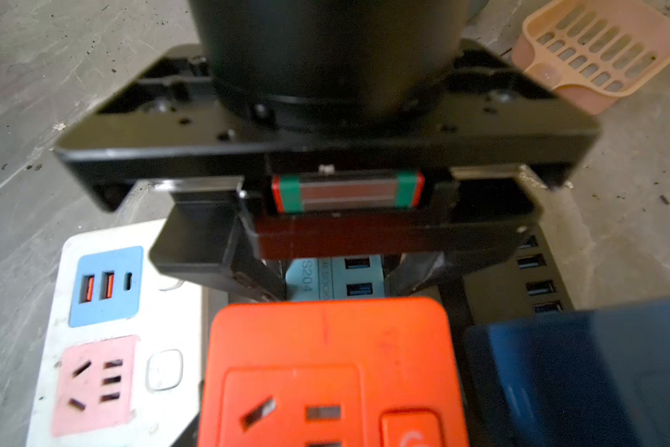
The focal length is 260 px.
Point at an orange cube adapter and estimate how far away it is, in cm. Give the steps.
Position in the image: (331, 381)
Edges: (205, 380), (458, 380)
Apparent size = 458 - 205 = 253 px
True size ≈ 5.8 cm
Distance from the camera = focal length * true size / apparent size = 260 * 5.8 / 253 = 6.0 cm
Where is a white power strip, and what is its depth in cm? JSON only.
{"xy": [166, 325], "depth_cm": 12.3}
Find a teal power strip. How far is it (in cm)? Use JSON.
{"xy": [339, 278], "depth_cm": 12.4}
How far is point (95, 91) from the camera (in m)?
0.22
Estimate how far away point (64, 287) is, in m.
0.13
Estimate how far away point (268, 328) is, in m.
0.06
